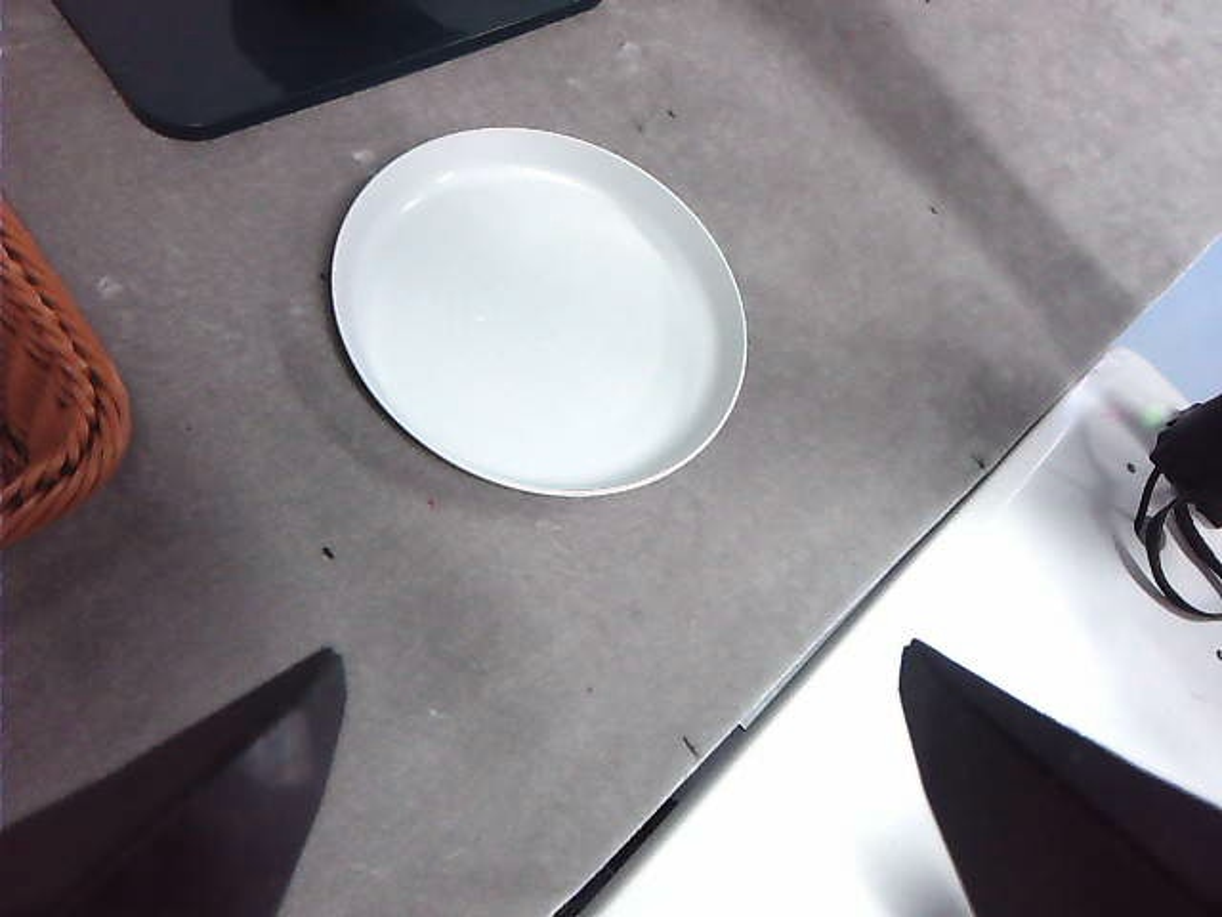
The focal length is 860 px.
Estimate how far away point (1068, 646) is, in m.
0.421
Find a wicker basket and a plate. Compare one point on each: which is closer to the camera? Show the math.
Wicker basket: pixel (65, 415), depth ≈ 26.0 cm
Plate: pixel (541, 316), depth ≈ 39.2 cm
Comparison: 26.0 < 39.2
Answer: wicker basket
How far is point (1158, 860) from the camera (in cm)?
7.1
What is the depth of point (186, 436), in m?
0.325
